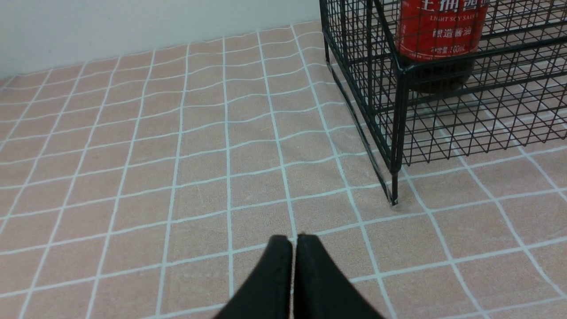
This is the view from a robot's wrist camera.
| camera-to-point 89,149 distance | 41 cm |
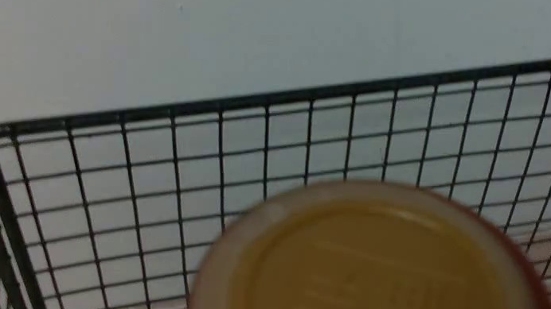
| camera-to-point 95,39 distance | 31 cm |
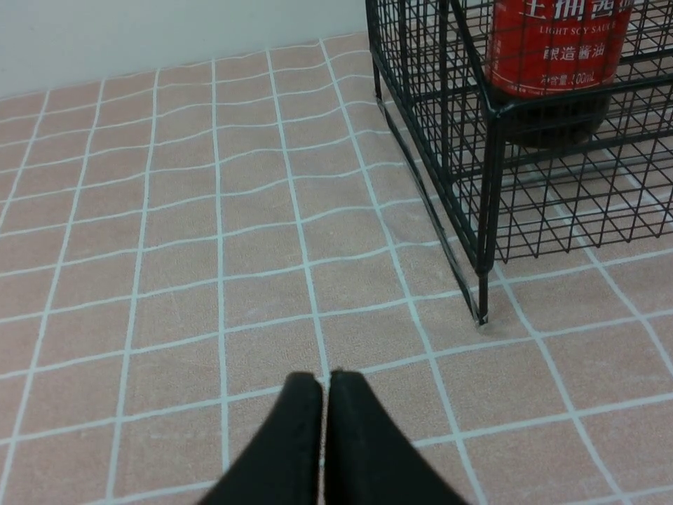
| camera-to-point 76,52 distance | 53 cm |
